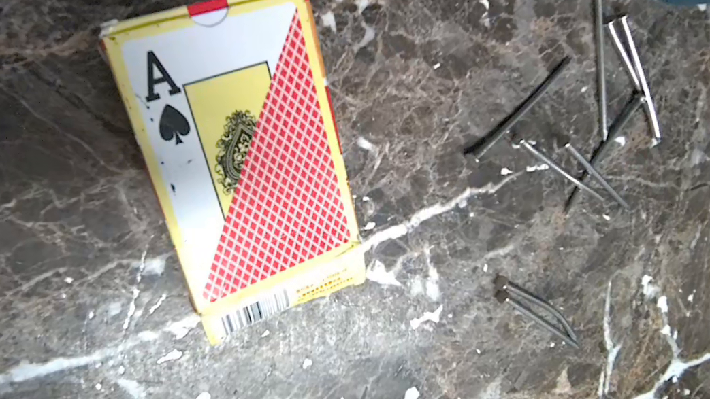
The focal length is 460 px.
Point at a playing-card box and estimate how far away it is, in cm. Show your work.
Location: (220, 77)
Edge pixels: (198, 3), (304, 301)
Apparent span = √((304 − 198)² + (301 − 3)²) = 316 px
Physical span ≈ 10.2 cm
Depth = focal length × physical span / apparent span = 460 × 10.2 / 316 = 14.8 cm
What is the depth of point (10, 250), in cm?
15.0
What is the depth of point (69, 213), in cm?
15.4
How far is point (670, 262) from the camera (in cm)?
28.5
